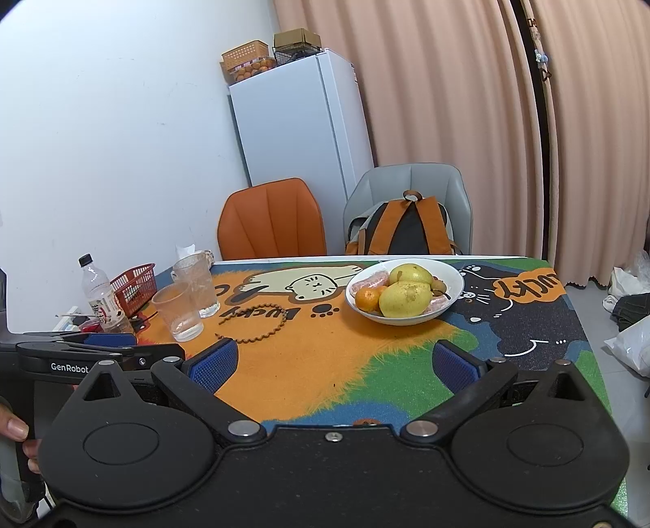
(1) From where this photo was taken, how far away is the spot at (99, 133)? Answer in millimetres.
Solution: Approximately 708mm.
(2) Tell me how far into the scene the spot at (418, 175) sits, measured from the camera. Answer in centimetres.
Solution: Approximately 102.7cm.
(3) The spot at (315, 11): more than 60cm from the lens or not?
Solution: Yes.
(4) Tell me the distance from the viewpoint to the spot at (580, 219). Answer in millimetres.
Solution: Approximately 1296mm.
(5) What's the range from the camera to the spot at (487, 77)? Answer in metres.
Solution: Approximately 1.199m.
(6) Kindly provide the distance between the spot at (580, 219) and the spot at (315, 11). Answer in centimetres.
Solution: Approximately 196.4cm.
